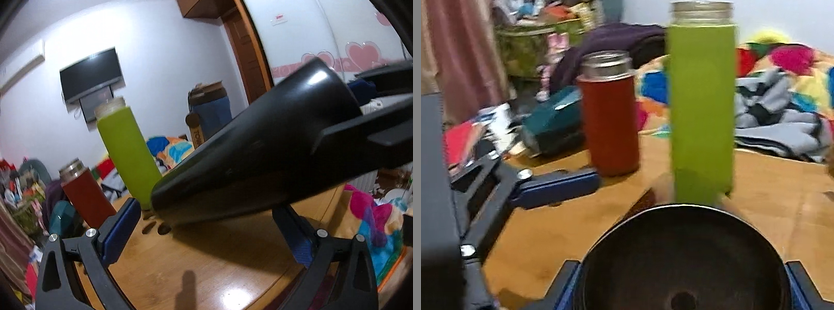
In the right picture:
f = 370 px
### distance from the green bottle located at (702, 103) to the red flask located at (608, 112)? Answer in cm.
~10.4 cm

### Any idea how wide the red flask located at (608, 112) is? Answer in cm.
~5.8 cm

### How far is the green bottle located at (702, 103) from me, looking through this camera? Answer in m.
~0.316 m

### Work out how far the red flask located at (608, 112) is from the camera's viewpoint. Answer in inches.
~14.3 in

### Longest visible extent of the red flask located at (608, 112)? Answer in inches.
~5.3 in

